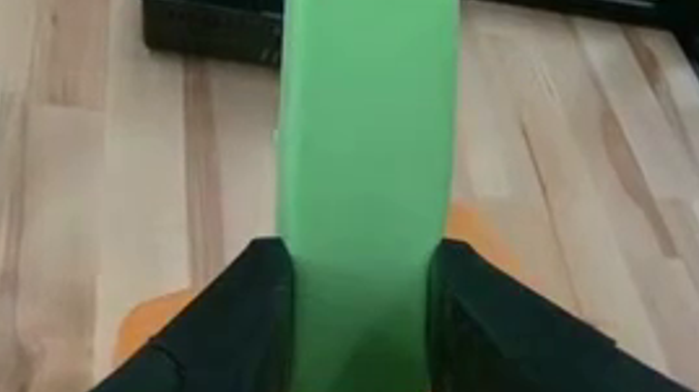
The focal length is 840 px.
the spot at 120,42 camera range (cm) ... 48
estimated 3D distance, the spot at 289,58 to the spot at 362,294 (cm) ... 3
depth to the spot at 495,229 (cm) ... 50
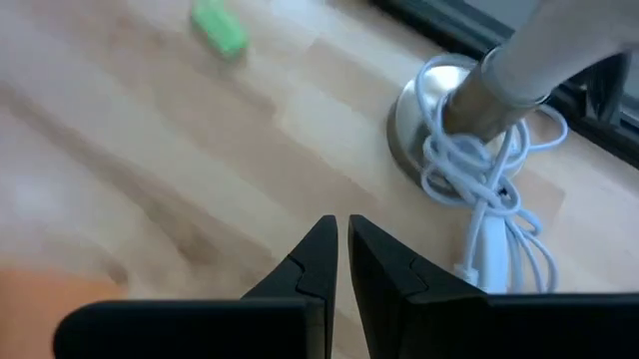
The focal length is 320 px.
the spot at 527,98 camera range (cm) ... 16
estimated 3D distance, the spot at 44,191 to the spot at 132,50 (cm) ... 12
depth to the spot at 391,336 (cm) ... 7
